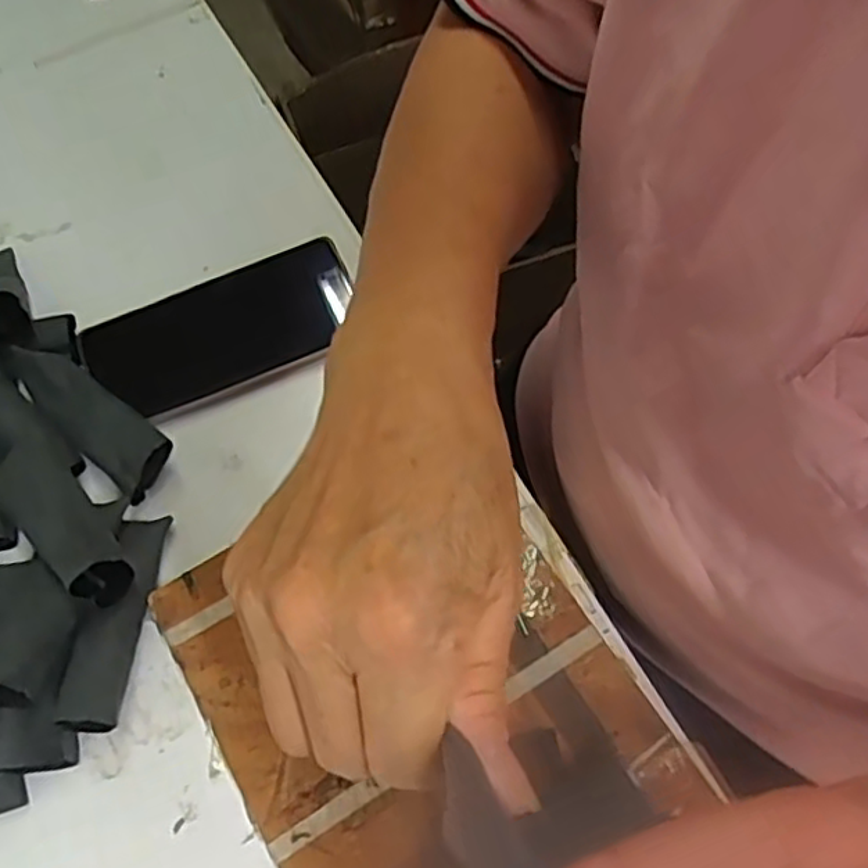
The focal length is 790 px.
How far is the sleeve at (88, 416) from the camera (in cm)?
42.6
